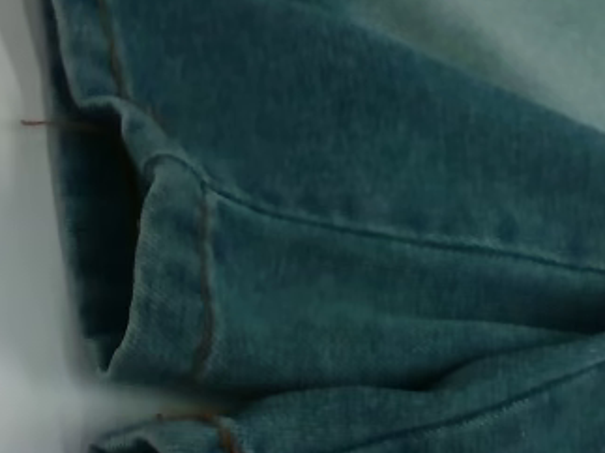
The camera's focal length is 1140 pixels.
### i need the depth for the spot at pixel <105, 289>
around 24.4 centimetres

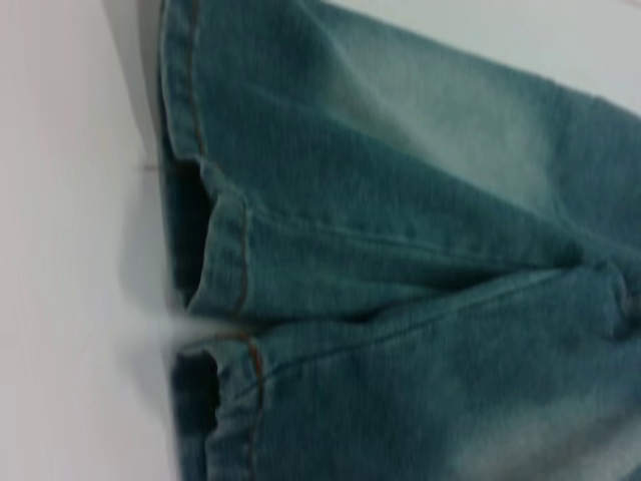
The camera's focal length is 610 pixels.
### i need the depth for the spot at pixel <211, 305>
around 22.0 centimetres

